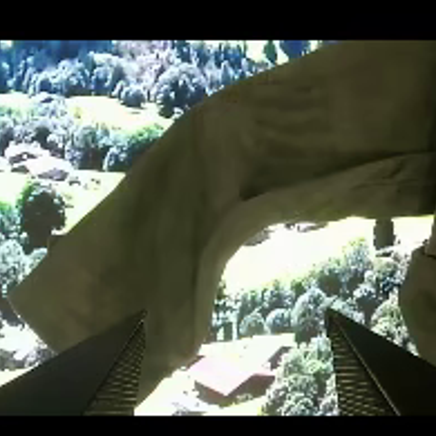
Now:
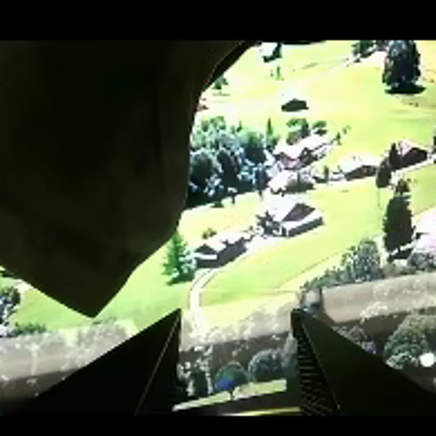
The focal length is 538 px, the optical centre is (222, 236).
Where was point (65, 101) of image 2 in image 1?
[134, 255]
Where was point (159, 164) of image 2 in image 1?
[193, 303]
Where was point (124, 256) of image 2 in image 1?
[158, 368]
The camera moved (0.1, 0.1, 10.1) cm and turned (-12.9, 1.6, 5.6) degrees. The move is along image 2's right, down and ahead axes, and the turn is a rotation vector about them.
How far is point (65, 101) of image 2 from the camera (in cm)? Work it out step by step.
In image 1: (134, 255)
Lens distortion: small
Without the rotation = (134, 255) rotated by (12.9, -1.6, -5.6) degrees = (113, 142)
Parallax in x = 113 - 65 = 48 px
Pixels from centre = 113 - 222 = -109 px
Depth = (focal length * move right - pixels from centre * move ahead) / parallax = (538 * 0.1 - (-109) * 10.1) / 48 = (53.8 - (-1100.9)) / 48 = 1154.7 / 48 = 24.1 cm
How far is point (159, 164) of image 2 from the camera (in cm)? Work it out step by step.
In image 1: (193, 303)
Lens distortion: small
Without the rotation = (193, 303) rotated by (12.9, -1.6, -5.6) degrees = (179, 185)
Parallax in y = 185 - 164 = 21 px
Pixels from centre = 185 - 236 = -51 px
Depth = (focal length * move down - pixels from centre * move ahead) / parallax = (538 * 0.1 - (-51) * 10.1) / 21 = (53.8 - (-515.1)) / 21 = 568.9 / 21 = 27.1 cm
